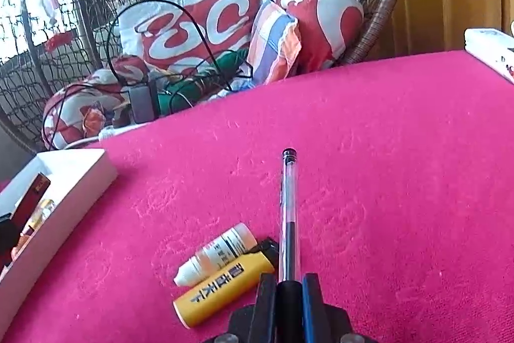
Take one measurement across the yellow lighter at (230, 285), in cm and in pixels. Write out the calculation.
Physical size ≈ 2.1 cm
Endpoints: (220, 269), (238, 297)
Apparent size = √((238 − 220)² + (297 − 269)²) = 33 px
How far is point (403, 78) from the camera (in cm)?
35.2
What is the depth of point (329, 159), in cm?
26.7
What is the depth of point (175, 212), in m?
0.267
